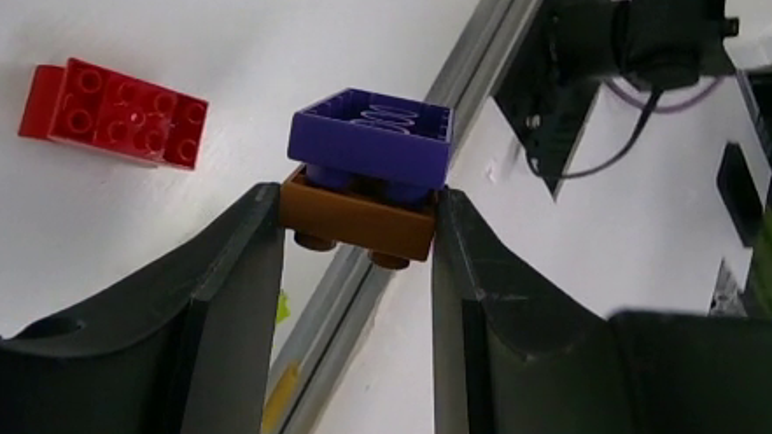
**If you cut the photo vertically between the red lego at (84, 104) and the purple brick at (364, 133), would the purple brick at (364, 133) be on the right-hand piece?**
yes

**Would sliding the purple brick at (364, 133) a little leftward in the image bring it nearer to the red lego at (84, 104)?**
yes

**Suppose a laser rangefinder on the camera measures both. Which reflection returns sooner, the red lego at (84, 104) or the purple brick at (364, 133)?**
the purple brick

